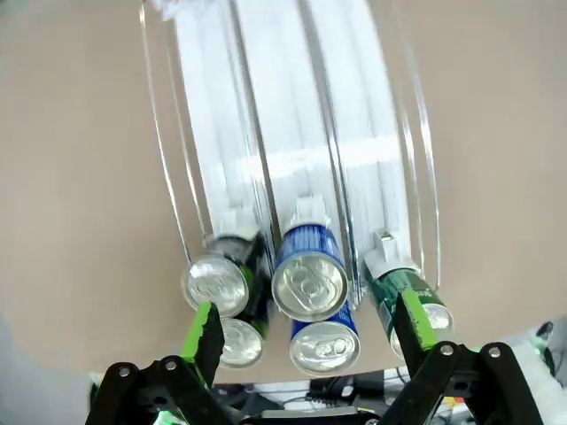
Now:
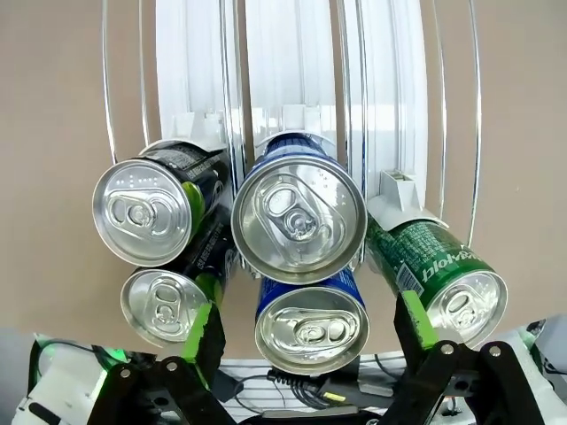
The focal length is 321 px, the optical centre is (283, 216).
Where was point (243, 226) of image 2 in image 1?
[278, 291]
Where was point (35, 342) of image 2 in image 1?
[93, 383]
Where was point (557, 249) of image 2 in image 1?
[538, 265]
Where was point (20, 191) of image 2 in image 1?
[91, 263]
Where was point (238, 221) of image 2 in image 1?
[276, 289]
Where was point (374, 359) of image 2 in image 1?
[397, 376]
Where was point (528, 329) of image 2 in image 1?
[537, 335]
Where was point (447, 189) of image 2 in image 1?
[428, 236]
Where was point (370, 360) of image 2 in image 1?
[394, 377]
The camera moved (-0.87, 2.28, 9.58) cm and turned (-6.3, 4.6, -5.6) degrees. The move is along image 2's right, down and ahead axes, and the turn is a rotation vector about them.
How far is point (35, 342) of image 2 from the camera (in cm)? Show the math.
In image 1: (93, 383)
Lens distortion: too large to triangulate
Depth by eye ≈ 51.0 cm
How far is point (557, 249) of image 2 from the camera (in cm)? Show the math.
In image 1: (538, 265)
Lens distortion: too large to triangulate
Depth by eye ≈ 28.0 cm
